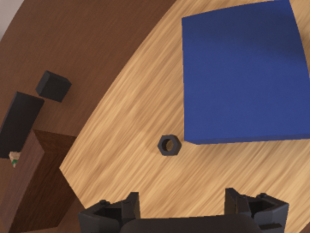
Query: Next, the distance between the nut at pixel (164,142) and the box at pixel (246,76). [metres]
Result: 0.200 m
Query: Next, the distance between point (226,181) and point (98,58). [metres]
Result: 1.770 m
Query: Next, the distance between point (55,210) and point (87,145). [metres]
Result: 1.408 m
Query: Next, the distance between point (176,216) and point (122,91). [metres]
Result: 0.308 m
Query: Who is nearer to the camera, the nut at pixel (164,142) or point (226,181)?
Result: Point (226,181)
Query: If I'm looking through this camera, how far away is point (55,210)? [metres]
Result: 1.619 m
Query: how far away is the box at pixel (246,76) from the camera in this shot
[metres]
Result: 0.338 m
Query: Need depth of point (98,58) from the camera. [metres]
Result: 1.919 m
